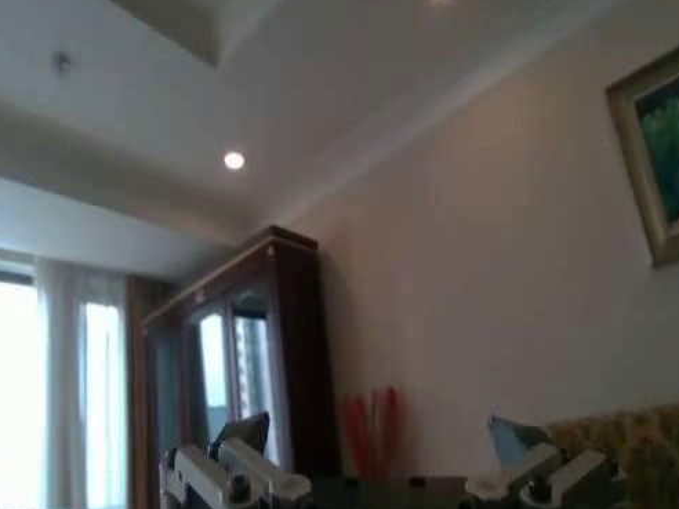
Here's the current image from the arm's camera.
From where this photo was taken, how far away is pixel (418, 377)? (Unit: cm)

246 cm.

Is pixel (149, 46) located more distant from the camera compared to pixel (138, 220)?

No.

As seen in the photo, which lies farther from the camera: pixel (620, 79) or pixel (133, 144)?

Pixel (133, 144).

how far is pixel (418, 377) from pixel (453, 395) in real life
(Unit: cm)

22 cm.

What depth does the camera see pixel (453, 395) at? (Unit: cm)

231 cm.

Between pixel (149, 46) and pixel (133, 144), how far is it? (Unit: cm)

69 cm.

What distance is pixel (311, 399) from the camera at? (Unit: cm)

263 cm.

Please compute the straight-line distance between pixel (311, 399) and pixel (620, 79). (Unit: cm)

199 cm.

